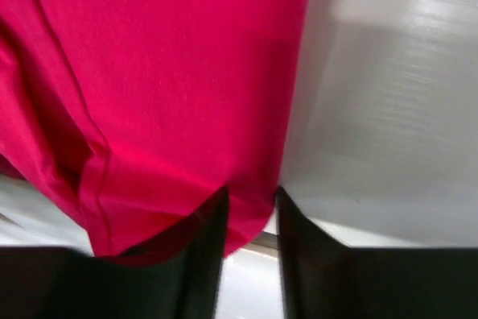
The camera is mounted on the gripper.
Euclidean distance to the magenta cloth located at (147, 73) from fingertips (inches): 3
